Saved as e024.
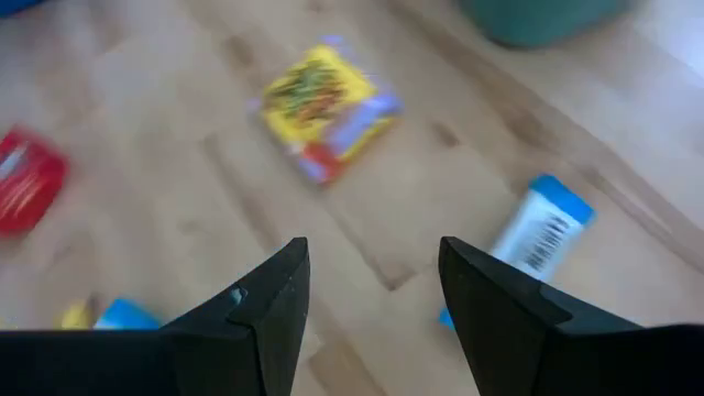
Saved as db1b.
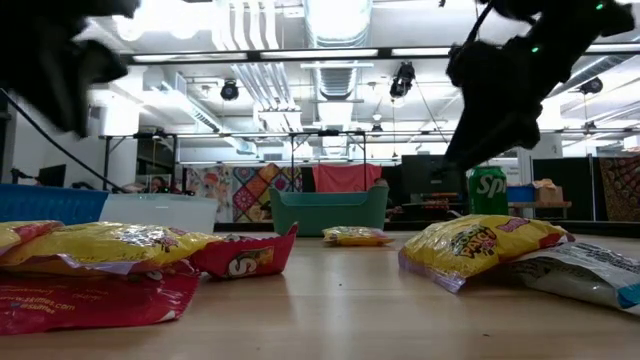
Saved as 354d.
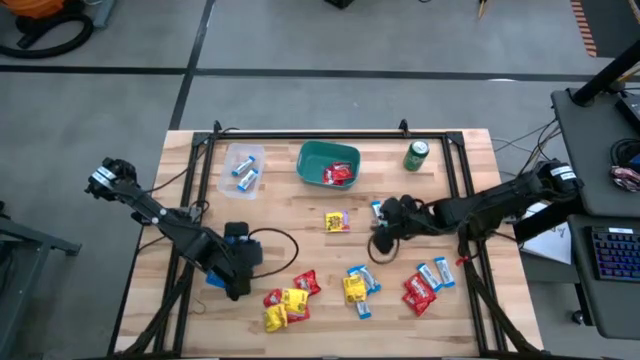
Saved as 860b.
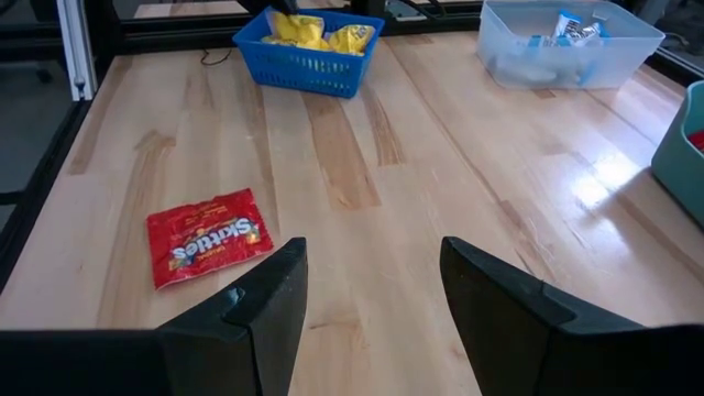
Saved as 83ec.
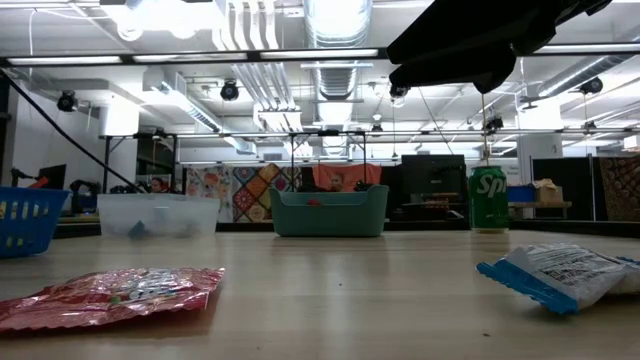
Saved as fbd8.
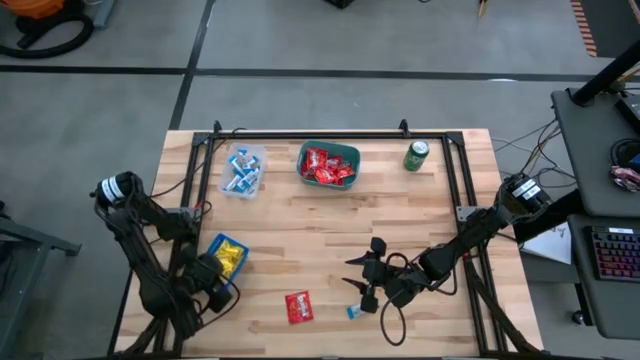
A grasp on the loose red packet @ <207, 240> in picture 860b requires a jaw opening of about 3.3 inches.
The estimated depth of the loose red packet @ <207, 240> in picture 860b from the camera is 10.4 inches.
